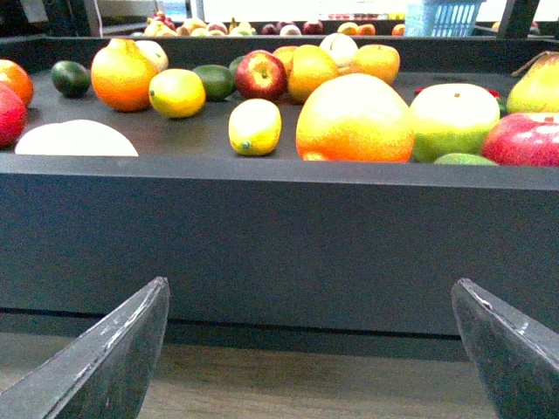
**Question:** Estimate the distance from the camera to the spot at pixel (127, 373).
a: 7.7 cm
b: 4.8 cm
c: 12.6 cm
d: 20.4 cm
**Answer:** a

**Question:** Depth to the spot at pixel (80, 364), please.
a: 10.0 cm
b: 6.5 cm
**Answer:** b

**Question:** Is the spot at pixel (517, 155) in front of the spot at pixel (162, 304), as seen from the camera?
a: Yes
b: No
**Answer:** b

